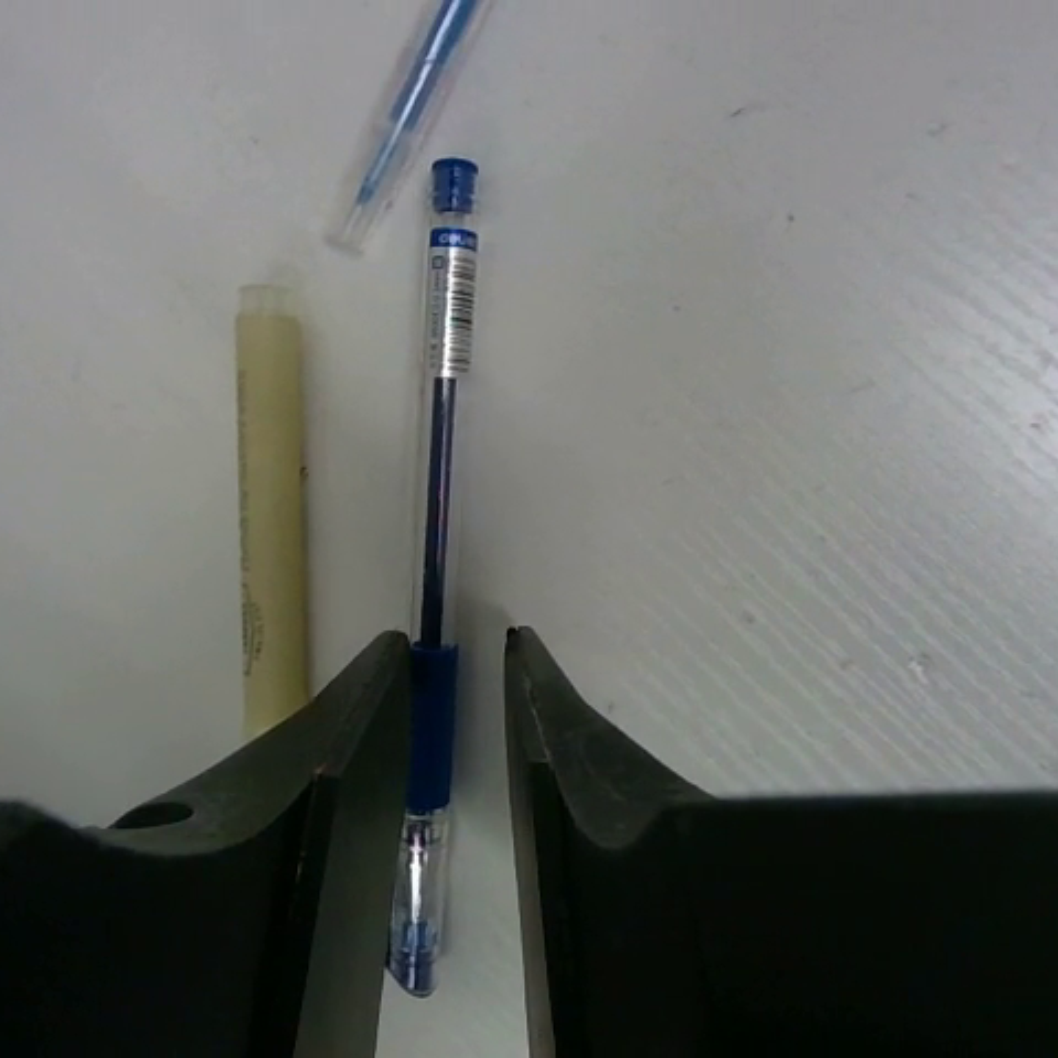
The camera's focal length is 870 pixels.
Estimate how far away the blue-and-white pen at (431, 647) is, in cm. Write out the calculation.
Physical size ≈ 15.3 cm
Opposite edges: (413, 992), (459, 158)
Apparent size = √((459 - 413)² + (992 - 158)²) = 835 px
Distance = focal length × physical size / apparent size = 870 × 15.3 / 835 = 15.9 cm
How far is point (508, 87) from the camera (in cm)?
15.0
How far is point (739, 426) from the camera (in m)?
0.145
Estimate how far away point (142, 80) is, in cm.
16.9
